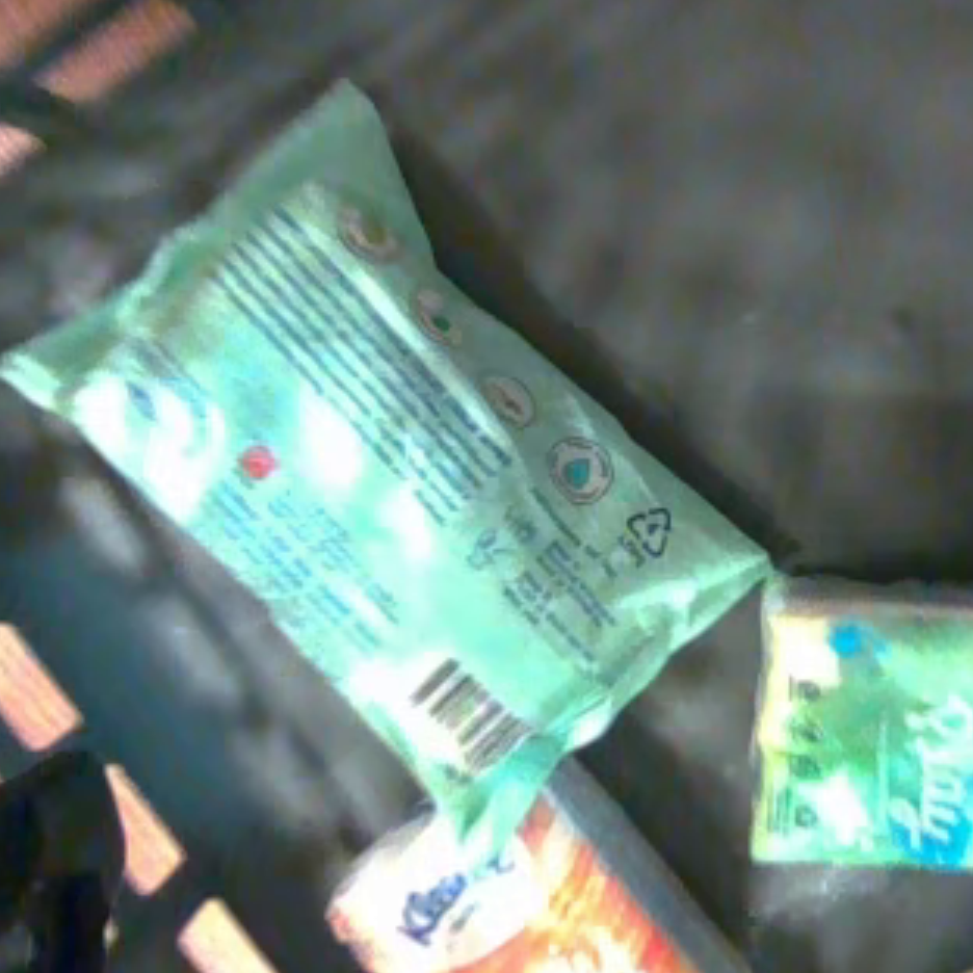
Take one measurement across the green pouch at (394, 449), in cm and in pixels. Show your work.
Actual size ≈ 12.5 cm
Edge pixels: (174, 231), (637, 690)
Size in the image = √((637 - 174)² + (690 - 231)²) = 652 px
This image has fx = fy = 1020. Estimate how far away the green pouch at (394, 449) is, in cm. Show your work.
Distance = focal length · actual size / size in the image = 1020 · 12.5 / 652 = 19.6 cm
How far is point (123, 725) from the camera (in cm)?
21.9
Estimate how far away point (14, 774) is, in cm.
19.4
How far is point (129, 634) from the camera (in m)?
0.221
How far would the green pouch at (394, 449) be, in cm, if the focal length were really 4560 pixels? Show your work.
Distance = focal length · actual size / size in the image = 4560 · 12.5 / 652 = 87.4 cm
